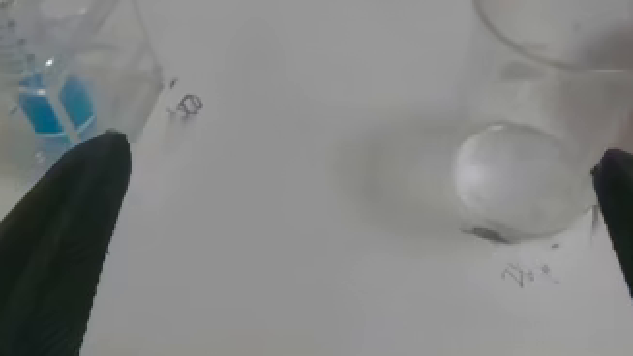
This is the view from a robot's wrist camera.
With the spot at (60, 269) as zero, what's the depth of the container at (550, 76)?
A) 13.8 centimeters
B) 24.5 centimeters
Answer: A
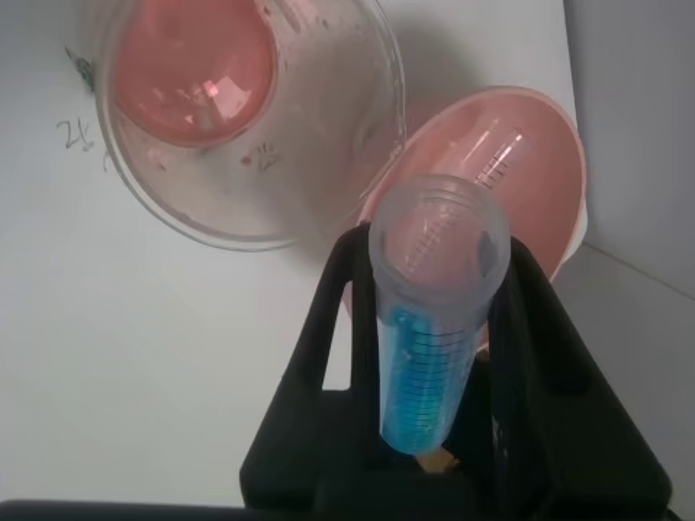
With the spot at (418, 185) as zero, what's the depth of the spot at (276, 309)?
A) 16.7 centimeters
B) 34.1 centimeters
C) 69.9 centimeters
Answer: A
